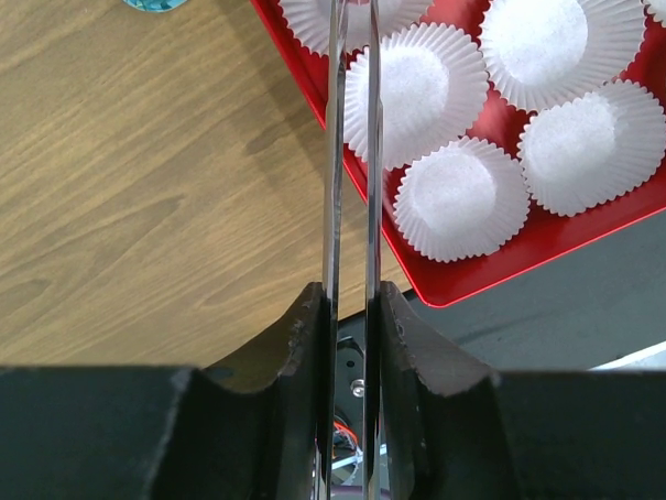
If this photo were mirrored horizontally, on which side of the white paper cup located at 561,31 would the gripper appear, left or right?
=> right
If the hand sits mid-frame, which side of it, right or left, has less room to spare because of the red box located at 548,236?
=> right
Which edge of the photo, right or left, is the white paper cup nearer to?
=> right
